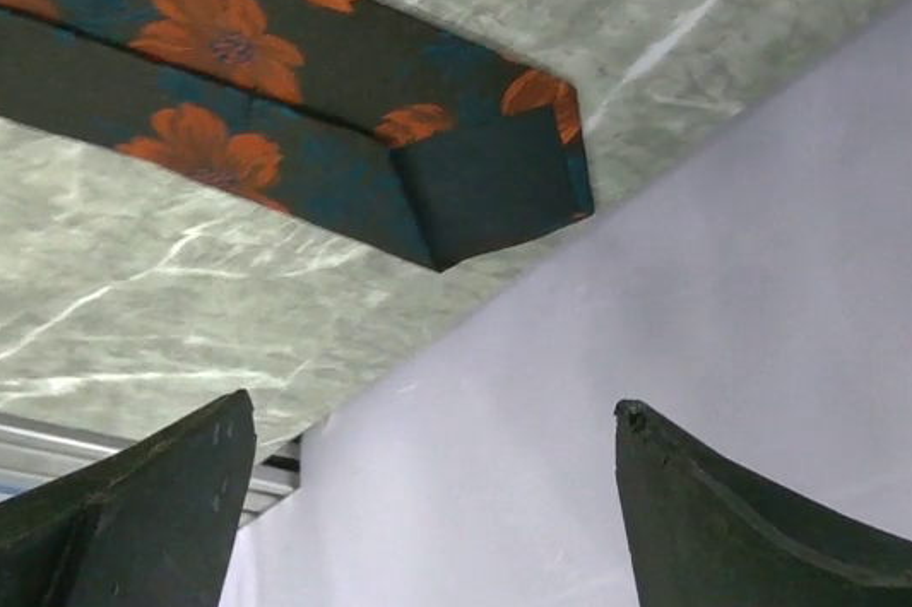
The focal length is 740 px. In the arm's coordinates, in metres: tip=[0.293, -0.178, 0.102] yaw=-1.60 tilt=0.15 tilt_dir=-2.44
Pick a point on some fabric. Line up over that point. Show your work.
Fabric: pixel (105, 26)
Going straight down, the gripper lands at: (403, 100)
Gap right in the picture ≈ -0.070 m
Gap up in the picture ≈ 0.027 m
Picture right, in the arm's axes = (cos(yaw), sin(yaw)) = (cos(-1.60), sin(-1.60)) = (-0.029, -1.000)
Picture up, in the arm's axes = (-sin(yaw), cos(yaw)) = (1.000, -0.029)
Move = gap right * picture right + gap up * picture up = -0.070 * (-0.029, -1.000) + 0.027 * (1.000, -0.029) = (0.029, 0.069) m
New position = tip + move = (0.293, -0.178) + (0.029, 0.069) = (0.322, -0.109) m
Length of the move = sqrt(0.029^2 + 0.069^2) = 0.075 m
Lined up to begin with (within 0.02 m)? 0.075 >= 0.02, so no
